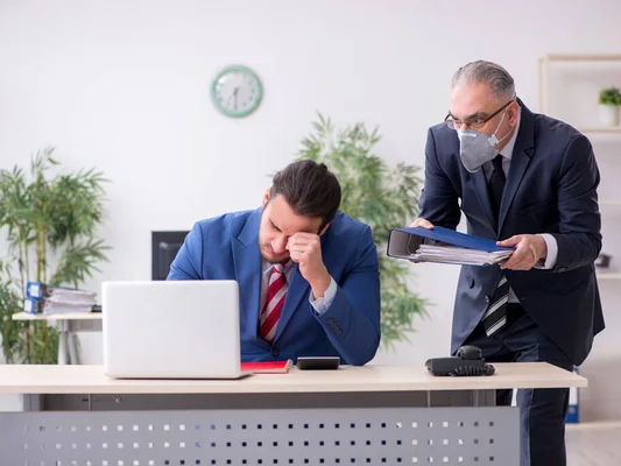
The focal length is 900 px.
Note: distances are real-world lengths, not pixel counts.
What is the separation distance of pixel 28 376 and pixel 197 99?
12.6 feet

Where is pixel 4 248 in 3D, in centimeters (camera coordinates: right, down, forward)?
(-198, 10, 583)

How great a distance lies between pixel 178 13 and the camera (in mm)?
5867

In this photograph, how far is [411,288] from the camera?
5.93m

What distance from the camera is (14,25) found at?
5.83m

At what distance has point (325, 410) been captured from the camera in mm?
2217

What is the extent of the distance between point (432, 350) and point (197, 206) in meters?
1.82

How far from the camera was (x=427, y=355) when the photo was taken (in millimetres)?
5940

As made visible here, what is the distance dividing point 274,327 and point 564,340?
851 millimetres

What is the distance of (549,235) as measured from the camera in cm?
248

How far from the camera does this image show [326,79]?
591 centimetres

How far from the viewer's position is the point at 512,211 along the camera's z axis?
265 centimetres

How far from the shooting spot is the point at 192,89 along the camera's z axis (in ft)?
19.4

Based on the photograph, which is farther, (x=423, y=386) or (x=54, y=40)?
(x=54, y=40)

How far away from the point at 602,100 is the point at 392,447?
13.6ft

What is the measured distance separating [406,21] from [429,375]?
13.4 feet

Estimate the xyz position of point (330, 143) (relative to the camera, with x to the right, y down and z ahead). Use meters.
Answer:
(0.13, -0.57, 5.77)

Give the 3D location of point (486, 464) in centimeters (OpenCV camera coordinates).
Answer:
(44, 57, 222)

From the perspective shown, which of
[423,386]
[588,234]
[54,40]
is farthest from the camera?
[54,40]

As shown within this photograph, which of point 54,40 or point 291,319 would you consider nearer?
point 291,319

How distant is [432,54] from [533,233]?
345 cm

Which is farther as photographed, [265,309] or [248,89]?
[248,89]

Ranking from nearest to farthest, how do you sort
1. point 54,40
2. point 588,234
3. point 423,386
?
point 423,386 → point 588,234 → point 54,40
